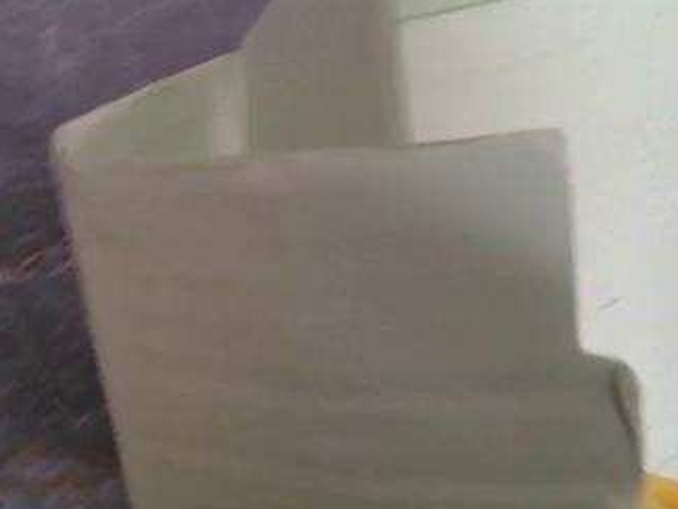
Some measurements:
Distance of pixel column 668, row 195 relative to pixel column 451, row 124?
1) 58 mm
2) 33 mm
1) 58 mm
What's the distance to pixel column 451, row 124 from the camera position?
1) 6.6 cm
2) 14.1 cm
2) 14.1 cm
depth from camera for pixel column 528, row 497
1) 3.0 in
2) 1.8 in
1) 3.0 in
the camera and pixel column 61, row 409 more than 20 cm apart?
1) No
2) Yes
1) No
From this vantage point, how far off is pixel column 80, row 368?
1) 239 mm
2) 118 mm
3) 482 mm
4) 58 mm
2) 118 mm
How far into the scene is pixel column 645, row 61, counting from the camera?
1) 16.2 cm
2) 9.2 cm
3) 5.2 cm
1) 16.2 cm
